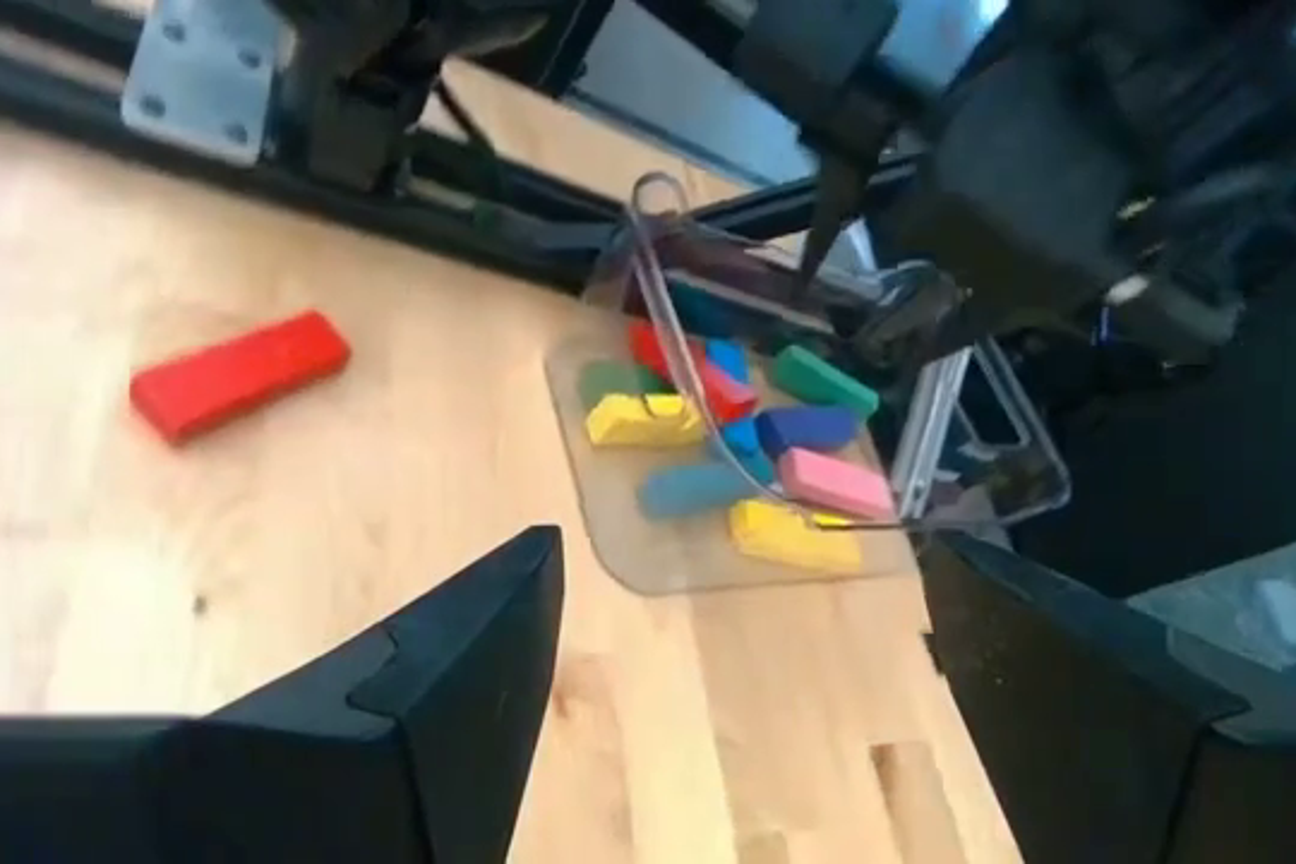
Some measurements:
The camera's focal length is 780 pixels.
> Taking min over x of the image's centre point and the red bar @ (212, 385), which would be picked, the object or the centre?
the object
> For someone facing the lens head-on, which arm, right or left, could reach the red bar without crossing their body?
right
